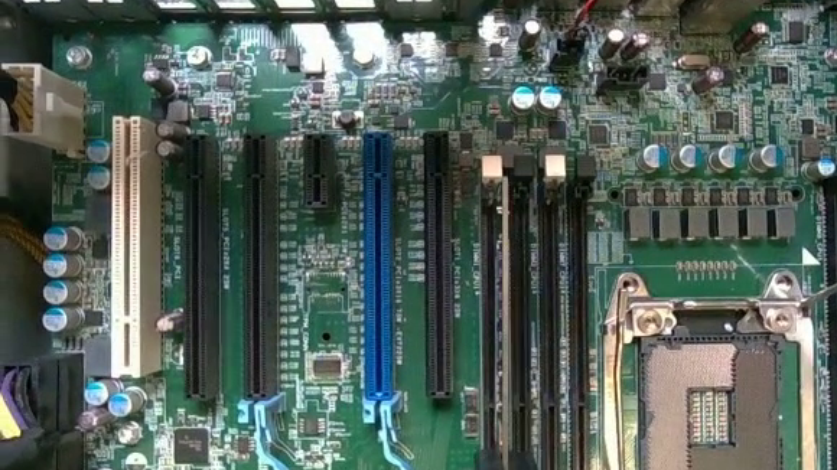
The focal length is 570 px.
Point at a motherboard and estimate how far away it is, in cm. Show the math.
Pixel: (364, 254)
Edges: (46, 314), (822, 286)
Size in the image = sqrt((822 - 46)^2 + (314 - 286)^2) = 777 px
True size ≈ 27.0 cm
Depth = focal length * true size / size in the image = 570 * 27.0 / 777 = 19.8 cm
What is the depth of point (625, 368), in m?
0.201
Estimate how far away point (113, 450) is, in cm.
19.7
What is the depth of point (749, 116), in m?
0.205
